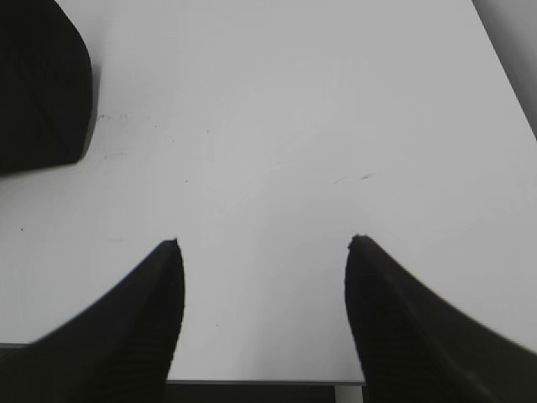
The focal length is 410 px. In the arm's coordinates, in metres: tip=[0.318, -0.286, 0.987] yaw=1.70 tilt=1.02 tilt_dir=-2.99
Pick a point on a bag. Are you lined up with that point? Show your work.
Bag: pixel (37, 84)
Going straight down, the gripper lands at: (275, 386)
Offset right in the picture ≈ -0.190 m
Offset up in the picture ≈ 0.220 m
Picture right, in the arm's axes = (cos(yaw), sin(yaw)) = (cos(1.70), sin(1.70)) = (-0.129, 0.992)
Picture up, in the arm's axes = (-sin(yaw), cos(yaw)) = (-0.992, -0.129)
Move = offset right × picture right + offset up × picture up = -0.190 × (-0.129, 0.992) + 0.220 × (-0.992, -0.129) = (-0.194, -0.217) m
Target = tip + move = (0.318, -0.286) + (-0.194, -0.217) = (0.124, -0.503) m
Length of the move = √((-0.194)² + (-0.217)²) = 0.291 m
Lined up (within 0.02 m)? 0.291 ≥ 0.02, so no
